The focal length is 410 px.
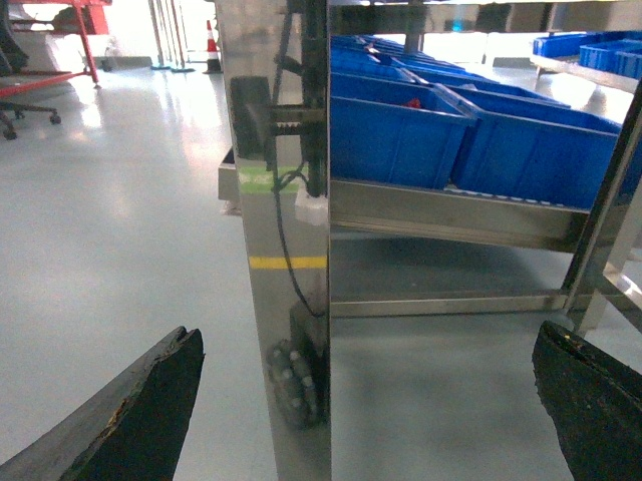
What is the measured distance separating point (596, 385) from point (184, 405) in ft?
0.29

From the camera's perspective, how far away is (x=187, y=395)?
93 millimetres

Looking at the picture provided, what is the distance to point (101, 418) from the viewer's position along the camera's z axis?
69 mm

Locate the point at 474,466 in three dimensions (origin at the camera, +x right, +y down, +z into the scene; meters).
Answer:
(0.240, 0.360, 0.653)

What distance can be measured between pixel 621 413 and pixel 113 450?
0.09 meters

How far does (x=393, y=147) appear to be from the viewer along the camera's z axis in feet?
2.70

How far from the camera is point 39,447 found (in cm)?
6.4

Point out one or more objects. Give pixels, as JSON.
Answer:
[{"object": "polished steel post", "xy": [286, 252]}]

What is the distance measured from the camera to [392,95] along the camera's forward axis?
1.08 meters

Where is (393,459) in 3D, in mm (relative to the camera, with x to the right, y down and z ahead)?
(107, 352, 661)

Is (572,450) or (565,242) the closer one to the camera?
(572,450)

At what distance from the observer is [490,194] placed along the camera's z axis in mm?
895

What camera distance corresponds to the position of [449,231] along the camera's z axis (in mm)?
877

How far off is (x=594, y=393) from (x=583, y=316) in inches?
36.12

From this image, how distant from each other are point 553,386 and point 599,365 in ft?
0.05

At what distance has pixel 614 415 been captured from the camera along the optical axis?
0.242 ft

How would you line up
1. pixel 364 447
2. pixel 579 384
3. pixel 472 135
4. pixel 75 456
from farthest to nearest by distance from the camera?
pixel 472 135
pixel 364 447
pixel 579 384
pixel 75 456

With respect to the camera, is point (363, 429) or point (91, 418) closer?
point (91, 418)
